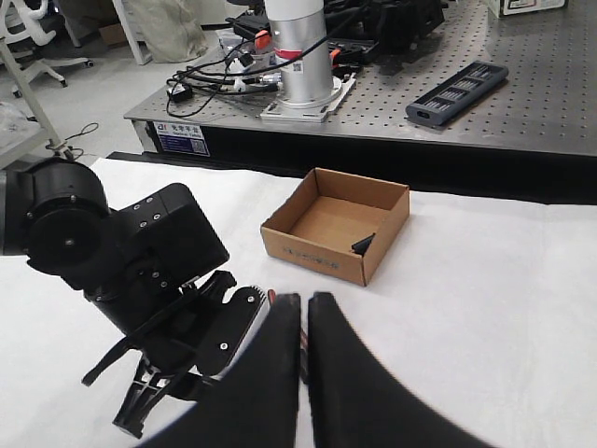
The cardboard box at (318, 250) lies at a distance from the spot at pixel (151, 29) of about 3.31 m.
Along the camera's viewing axis, the spot at pixel (62, 84) is 3.53 m out.
From the lens, the cardboard box at (318, 250) is about 0.55 m away.
Along the camera's viewing axis, the spot at pixel (173, 25) is 3.35 m out.
